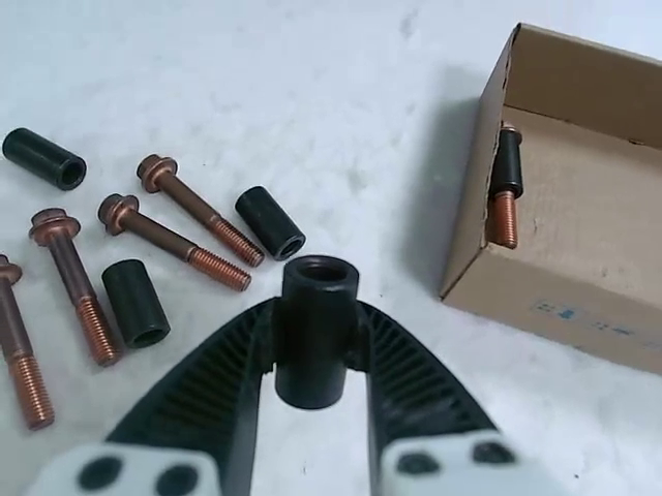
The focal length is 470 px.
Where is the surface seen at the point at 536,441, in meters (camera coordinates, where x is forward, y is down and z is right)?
(0.169, 0.071, 0.075)

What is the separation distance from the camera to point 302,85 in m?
0.267

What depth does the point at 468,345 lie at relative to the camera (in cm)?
18.7

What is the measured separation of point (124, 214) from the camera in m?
0.202

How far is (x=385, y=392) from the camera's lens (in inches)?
3.76

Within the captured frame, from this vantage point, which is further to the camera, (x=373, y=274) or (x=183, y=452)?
(x=373, y=274)

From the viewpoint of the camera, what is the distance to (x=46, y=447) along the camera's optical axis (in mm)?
167

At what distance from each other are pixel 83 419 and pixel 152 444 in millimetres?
115

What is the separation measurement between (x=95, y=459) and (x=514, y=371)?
15.4 centimetres

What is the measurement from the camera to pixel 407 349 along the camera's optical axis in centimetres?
11.1

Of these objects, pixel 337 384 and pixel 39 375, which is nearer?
pixel 337 384

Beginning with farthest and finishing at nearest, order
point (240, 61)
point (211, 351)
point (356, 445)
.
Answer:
1. point (240, 61)
2. point (356, 445)
3. point (211, 351)

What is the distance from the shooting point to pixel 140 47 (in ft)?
0.921

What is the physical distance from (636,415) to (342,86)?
0.684 ft

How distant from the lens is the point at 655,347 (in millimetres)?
165

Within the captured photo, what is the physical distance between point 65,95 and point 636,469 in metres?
0.315

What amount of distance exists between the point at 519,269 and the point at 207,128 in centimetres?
17.3

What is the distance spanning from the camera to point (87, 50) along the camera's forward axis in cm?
27.9

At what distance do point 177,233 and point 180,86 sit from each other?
3.99 inches

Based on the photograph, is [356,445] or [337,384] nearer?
[337,384]

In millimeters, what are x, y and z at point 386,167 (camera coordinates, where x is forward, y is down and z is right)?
(237, -38, 31)

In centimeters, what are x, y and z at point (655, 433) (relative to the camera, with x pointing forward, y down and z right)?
(17.2, 7.0, 12.1)

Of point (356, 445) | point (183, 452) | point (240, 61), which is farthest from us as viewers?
point (240, 61)
